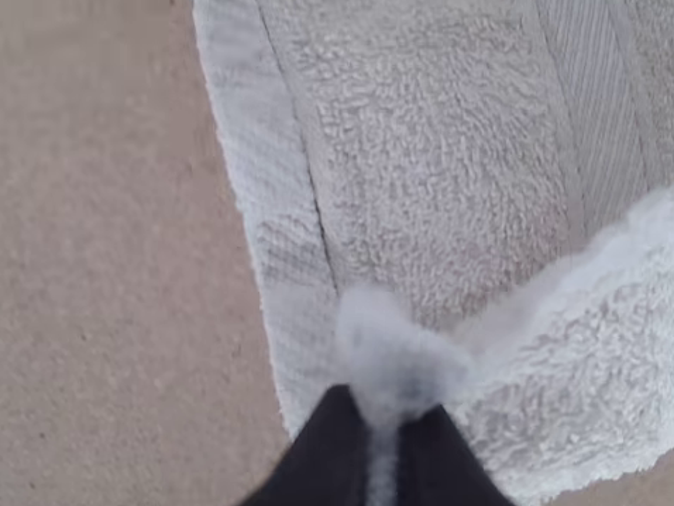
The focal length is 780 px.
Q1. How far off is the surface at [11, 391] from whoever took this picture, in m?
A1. Depth: 0.213 m.

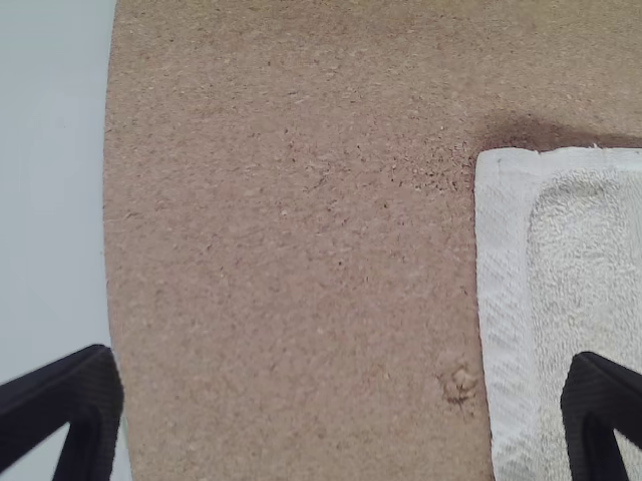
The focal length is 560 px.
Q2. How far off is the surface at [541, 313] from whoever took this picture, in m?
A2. Depth: 0.179 m.

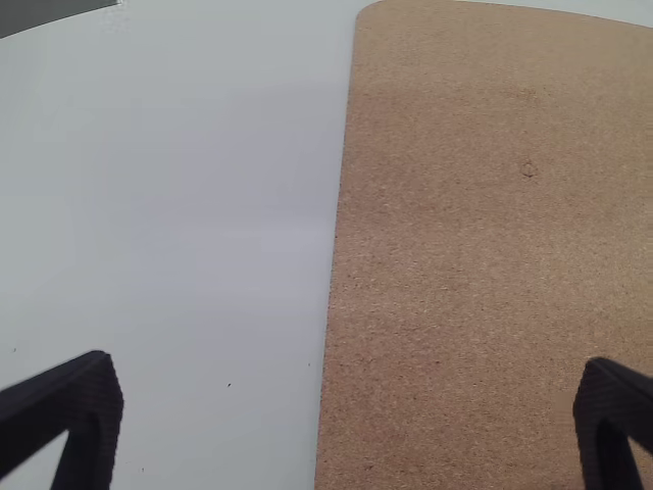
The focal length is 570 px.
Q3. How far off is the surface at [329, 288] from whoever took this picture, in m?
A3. Depth: 0.316 m.

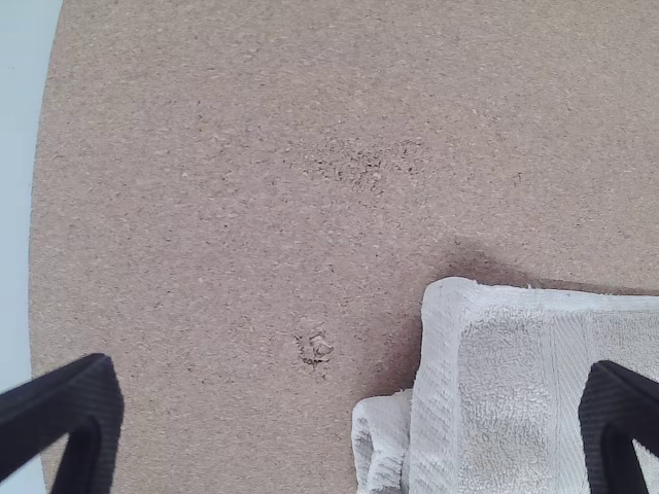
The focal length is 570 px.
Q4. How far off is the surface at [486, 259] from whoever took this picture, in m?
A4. Depth: 0.218 m.

